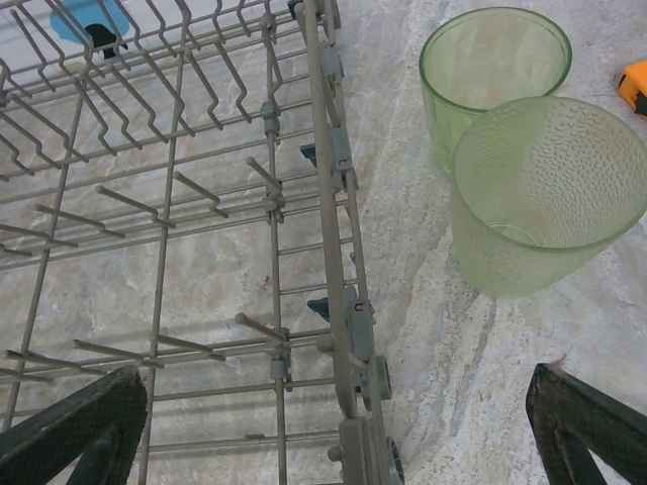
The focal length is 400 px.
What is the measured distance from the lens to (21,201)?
40.0 centimetres

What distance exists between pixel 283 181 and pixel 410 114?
122mm

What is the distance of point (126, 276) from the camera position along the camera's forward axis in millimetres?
335

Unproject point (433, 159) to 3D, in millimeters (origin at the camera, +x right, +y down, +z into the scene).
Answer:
(84, -67, 315)

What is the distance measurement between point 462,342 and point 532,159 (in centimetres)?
12.0

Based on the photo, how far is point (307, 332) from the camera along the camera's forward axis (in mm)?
260

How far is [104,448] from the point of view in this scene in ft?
0.270

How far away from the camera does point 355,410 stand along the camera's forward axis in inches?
4.39

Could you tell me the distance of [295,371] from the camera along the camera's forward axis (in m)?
0.272

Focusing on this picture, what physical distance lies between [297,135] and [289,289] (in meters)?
0.142

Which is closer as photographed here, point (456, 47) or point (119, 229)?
point (456, 47)

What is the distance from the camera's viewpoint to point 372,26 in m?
0.389

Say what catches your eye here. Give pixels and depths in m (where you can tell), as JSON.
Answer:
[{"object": "smooth green cup", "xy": [496, 72], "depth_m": 0.278}, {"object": "orange tape measure", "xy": [636, 85]}, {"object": "dimpled green cup", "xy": [546, 192], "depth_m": 0.218}]

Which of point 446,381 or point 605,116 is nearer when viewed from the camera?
point 605,116

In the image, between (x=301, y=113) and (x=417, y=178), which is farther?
(x=301, y=113)

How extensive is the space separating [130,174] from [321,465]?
307 millimetres

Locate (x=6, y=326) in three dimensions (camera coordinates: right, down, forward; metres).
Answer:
(-0.281, 0.073, 0.342)

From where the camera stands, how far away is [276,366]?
23.7 centimetres
